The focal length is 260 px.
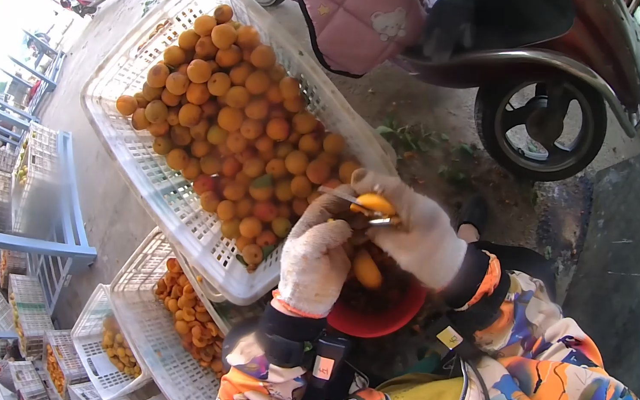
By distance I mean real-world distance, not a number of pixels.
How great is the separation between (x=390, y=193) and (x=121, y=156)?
0.439m

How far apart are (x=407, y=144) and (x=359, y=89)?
0.876 feet

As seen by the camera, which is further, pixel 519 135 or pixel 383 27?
pixel 519 135

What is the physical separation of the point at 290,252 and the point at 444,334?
20.6cm

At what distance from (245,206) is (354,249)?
1.044 ft

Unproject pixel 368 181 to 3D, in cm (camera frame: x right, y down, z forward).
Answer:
(4.9, -1.9, 26.5)

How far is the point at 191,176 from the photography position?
0.558 metres

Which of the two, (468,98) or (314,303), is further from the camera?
(468,98)

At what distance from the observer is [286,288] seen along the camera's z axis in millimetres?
261

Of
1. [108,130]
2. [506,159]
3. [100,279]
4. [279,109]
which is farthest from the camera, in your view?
[100,279]

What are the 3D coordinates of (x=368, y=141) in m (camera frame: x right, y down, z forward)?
(0.074, -0.089, 0.394)

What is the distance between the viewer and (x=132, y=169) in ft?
1.245

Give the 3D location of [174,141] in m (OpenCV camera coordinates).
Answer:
(-0.324, -0.132, 0.514)

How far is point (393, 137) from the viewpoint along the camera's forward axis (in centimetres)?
82.6

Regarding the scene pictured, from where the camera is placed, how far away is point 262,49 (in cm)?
42.4

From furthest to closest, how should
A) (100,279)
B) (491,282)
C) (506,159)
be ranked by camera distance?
(100,279) → (506,159) → (491,282)

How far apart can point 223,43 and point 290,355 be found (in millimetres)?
518

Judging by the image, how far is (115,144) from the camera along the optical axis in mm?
362

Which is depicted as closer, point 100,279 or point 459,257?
point 459,257

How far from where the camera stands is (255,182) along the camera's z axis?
54.5 centimetres

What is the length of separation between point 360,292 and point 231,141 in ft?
1.671

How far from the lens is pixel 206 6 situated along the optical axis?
0.403 meters

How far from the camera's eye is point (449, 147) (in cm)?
75.2
